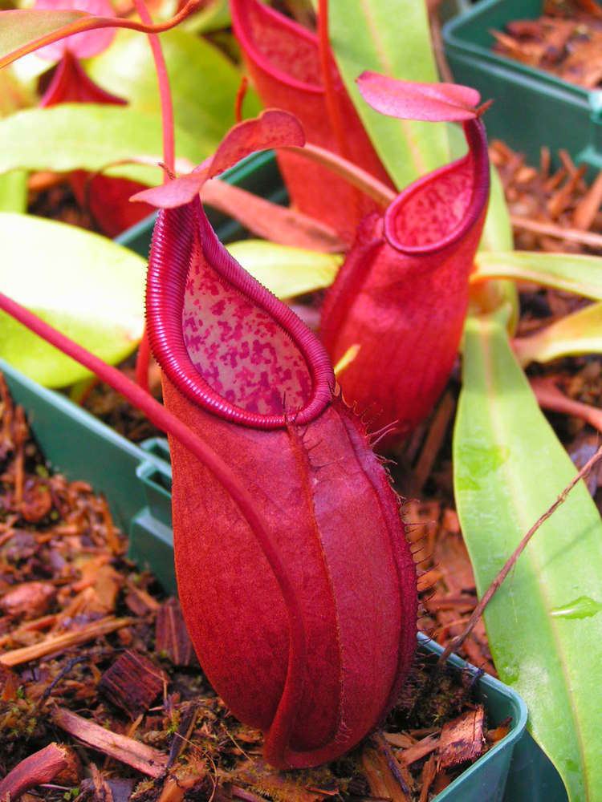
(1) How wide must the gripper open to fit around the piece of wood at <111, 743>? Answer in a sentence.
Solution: The true width of the piece of wood at <111, 743> is 0.005 metres.
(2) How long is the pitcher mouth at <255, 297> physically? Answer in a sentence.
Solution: The overall length of the pitcher mouth at <255, 297> works out to 0.046 metres.
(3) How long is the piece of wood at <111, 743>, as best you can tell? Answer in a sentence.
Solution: Measured along its longest side, the piece of wood at <111, 743> is about 0.028 metres.
